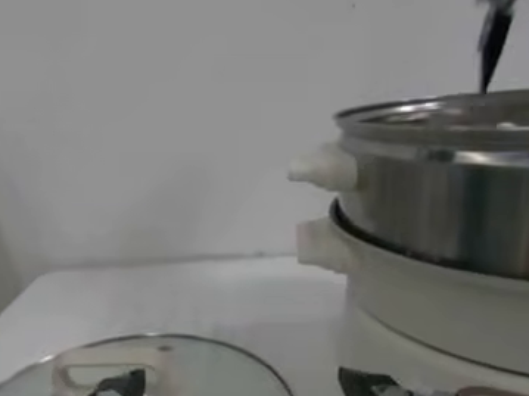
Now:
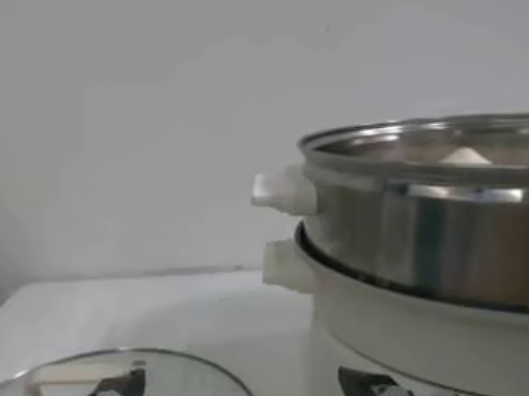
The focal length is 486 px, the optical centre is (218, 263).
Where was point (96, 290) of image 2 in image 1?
[116, 277]
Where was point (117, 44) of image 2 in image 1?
[137, 25]
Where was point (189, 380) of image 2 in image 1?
[217, 365]
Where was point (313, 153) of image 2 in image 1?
[351, 125]
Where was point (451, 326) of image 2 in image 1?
[508, 302]
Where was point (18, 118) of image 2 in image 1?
[36, 102]
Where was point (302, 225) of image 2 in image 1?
[337, 203]
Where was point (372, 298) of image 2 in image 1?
[419, 275]
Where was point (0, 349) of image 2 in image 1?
[23, 336]
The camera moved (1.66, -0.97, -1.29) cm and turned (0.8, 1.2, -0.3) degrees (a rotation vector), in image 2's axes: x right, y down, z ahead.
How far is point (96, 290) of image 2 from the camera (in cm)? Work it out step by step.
Match in image 1: (116, 277)
Lens distortion: small
Corrected for the turn = (116, 277) rotated by (-0.8, -1.2, 0.3) degrees = (105, 283)
Shift in x = 105 - 96 = 9 px, too small to triangulate
Depth: about 69.4 cm
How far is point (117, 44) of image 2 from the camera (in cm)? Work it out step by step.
Match in image 1: (137, 25)
Lens distortion: small
Corrected for the turn = (137, 25) rotated by (-0.8, -1.2, 0.3) degrees = (128, 32)
Shift in y = 32 - 44 = -12 px
Pixels from centre = 32 - 263 = -231 px
Depth = (focal length * move down - pixels from centre * move ahead) / shift = (486 * (-0.97) - (-231) * (-1.29)) / (-12) = (-471.42 - 297.99) / (-12) = -769.41 / (-12) = 64.1 cm
